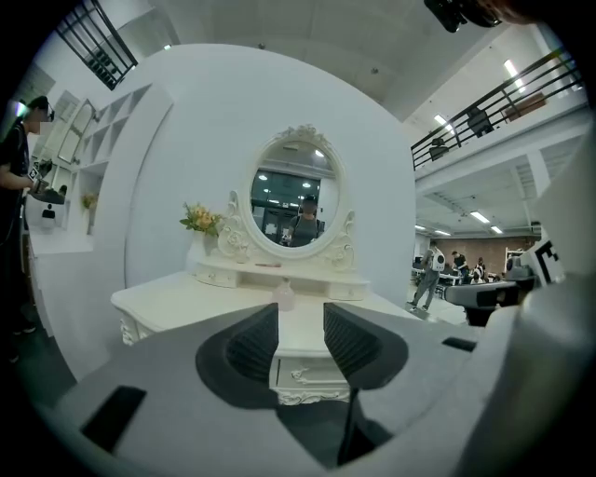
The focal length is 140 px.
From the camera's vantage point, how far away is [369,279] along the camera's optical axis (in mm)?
701

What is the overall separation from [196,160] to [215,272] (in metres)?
0.595

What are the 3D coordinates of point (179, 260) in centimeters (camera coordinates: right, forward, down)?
(-60.5, 57.7, 12.0)

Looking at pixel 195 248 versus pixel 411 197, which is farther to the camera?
pixel 411 197

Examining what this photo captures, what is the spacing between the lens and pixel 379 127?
2.495 feet

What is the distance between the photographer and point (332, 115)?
2.298 feet

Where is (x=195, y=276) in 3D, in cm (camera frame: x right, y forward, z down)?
(-43.8, 50.1, 16.7)

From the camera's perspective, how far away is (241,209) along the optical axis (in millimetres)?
609

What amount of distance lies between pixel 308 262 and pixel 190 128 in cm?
103.2

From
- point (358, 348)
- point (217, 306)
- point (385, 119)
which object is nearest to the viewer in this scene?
point (358, 348)

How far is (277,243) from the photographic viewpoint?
666mm

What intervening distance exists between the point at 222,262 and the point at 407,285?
106.3cm

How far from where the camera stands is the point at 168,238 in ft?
1.869

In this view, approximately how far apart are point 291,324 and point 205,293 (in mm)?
306

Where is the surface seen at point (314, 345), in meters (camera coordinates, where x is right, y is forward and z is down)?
(0.032, 0.258, 0.234)

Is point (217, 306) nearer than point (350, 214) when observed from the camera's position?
Yes

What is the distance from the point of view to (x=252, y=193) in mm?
657

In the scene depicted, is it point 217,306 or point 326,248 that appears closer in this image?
point 217,306

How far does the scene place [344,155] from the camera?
27.49 inches

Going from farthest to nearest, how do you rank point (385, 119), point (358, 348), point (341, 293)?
point (385, 119) → point (341, 293) → point (358, 348)

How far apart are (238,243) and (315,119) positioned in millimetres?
808

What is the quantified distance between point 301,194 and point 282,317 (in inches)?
22.00

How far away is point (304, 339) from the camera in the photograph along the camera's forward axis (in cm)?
27.6
